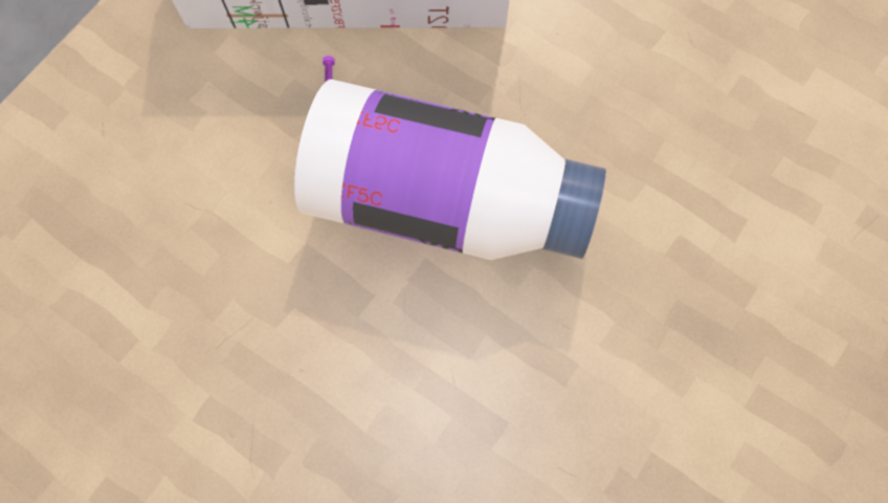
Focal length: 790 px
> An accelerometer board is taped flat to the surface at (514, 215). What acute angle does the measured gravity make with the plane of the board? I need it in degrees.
43
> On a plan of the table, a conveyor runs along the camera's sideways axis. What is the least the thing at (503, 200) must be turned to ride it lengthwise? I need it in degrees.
15
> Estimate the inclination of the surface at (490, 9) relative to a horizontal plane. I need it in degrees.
90
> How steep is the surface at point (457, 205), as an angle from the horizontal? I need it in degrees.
41
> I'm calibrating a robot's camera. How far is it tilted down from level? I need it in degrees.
73
